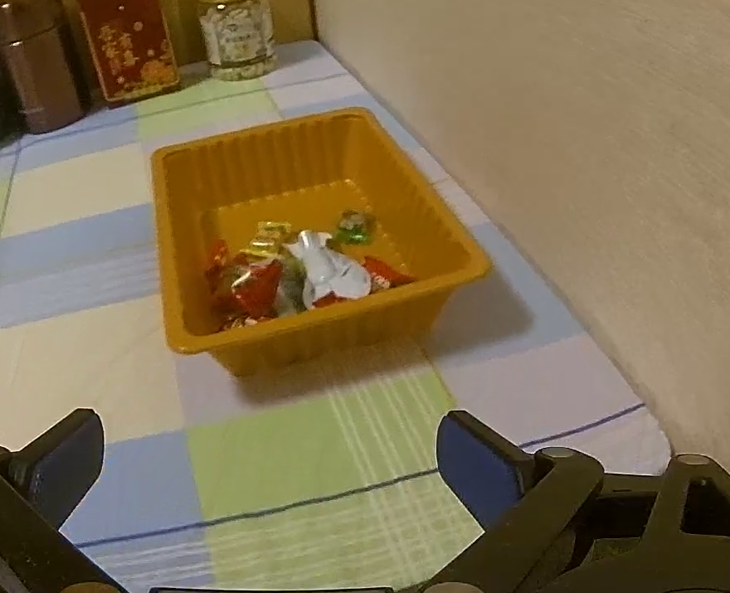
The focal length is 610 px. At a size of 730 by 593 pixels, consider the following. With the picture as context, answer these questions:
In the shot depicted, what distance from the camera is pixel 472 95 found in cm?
52.0

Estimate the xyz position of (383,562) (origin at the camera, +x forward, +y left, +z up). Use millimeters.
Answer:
(325, -14, -148)

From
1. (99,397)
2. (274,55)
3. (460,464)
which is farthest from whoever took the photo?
(274,55)

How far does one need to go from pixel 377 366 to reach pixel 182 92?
0.549 meters

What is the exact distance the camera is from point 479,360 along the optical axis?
0.432m

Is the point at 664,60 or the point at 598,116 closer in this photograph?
the point at 664,60

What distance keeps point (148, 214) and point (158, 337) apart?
17.4 cm

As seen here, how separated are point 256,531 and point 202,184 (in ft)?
1.121

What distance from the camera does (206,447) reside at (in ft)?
1.256

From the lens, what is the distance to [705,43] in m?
0.266

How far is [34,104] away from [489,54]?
59.0 centimetres

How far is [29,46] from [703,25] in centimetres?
74.3

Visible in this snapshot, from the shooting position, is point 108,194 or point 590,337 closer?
point 590,337

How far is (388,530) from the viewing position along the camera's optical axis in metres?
0.340

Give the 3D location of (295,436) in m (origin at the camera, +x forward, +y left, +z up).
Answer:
(0.390, 0.043, -0.090)

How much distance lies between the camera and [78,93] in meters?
0.742

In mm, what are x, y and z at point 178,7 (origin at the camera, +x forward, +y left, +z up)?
(797, 258, 417)

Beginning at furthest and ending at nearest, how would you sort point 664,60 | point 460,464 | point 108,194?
point 108,194, point 664,60, point 460,464

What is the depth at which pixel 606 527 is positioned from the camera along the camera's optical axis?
88mm

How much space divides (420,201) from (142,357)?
0.242 metres

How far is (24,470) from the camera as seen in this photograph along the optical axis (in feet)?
0.281

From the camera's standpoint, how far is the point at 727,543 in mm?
66
